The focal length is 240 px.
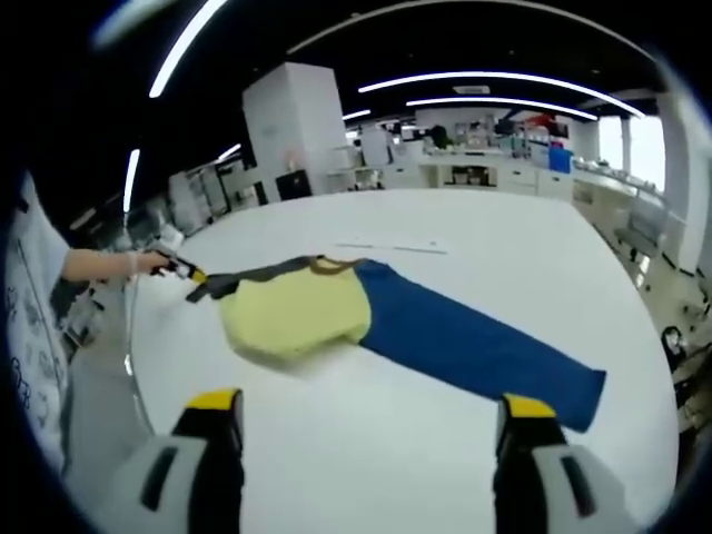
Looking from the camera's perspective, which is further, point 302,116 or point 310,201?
point 302,116

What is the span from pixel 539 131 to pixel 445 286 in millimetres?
6191

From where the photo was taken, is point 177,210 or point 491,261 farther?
point 177,210

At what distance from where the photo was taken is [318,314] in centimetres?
34.2

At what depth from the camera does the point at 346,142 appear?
9.643 ft

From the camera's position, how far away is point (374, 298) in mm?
374

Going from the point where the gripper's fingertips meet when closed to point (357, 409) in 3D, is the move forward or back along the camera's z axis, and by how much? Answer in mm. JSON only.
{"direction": "forward", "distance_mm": 93}

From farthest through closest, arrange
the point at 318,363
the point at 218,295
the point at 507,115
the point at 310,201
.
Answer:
the point at 507,115
the point at 310,201
the point at 218,295
the point at 318,363

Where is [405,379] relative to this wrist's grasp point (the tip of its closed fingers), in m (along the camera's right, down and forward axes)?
(0.032, 0.049, 0.117)

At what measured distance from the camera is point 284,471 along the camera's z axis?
170mm

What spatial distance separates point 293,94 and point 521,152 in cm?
461.9

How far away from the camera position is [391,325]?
0.319m

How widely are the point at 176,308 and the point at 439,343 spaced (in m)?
0.657

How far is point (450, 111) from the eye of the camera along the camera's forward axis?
4.609 meters

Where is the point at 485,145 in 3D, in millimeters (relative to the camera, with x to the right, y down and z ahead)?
(2887, -3423, 4407)

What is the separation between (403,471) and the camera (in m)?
0.157

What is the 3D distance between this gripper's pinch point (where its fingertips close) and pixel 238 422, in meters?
0.083

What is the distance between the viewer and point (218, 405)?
74 mm

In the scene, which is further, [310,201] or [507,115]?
[507,115]

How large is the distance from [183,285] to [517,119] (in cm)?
673.8

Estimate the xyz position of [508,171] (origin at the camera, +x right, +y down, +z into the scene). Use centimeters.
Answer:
(131.8, -106.0, 169.4)

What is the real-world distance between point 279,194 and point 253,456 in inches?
120.80

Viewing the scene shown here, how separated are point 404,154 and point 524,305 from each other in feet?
7.553

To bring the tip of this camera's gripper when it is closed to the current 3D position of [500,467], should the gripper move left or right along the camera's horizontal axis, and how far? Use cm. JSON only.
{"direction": "right", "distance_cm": 3.9}

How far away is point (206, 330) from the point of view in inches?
15.10

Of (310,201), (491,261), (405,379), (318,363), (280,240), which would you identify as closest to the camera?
(405,379)

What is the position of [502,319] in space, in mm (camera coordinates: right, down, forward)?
(191, 47, 289)
